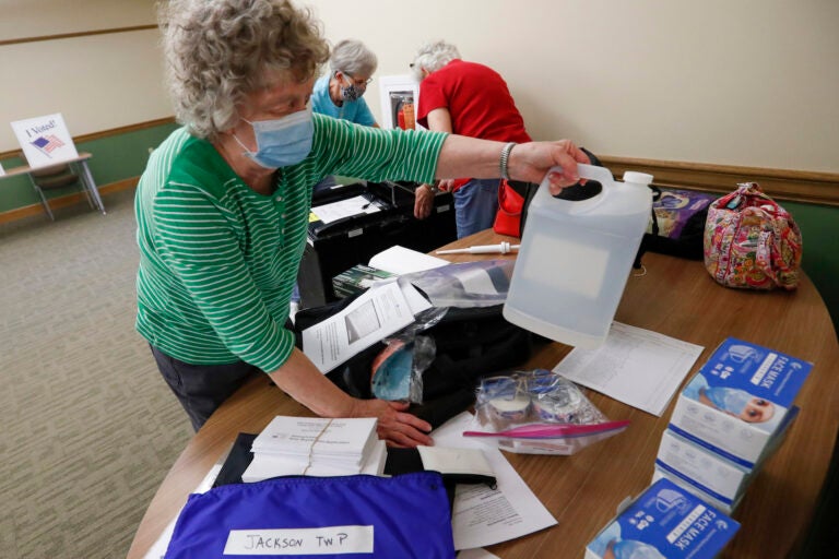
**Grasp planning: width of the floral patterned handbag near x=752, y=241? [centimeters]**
23.1 cm wide.

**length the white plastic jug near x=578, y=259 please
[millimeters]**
279 mm.

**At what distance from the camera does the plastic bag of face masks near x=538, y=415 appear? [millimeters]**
884 mm from the camera.

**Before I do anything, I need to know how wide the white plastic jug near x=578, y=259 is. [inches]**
It's about 6.7 in across.

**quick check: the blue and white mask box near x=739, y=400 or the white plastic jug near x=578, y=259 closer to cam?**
It's the blue and white mask box.

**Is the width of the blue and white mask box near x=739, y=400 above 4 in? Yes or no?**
yes

